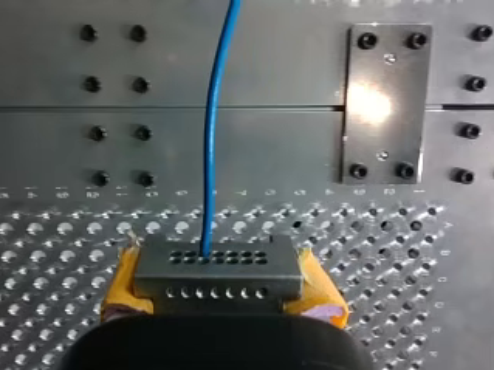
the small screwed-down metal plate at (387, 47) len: 0.099 metres
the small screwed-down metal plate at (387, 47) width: 0.050 metres
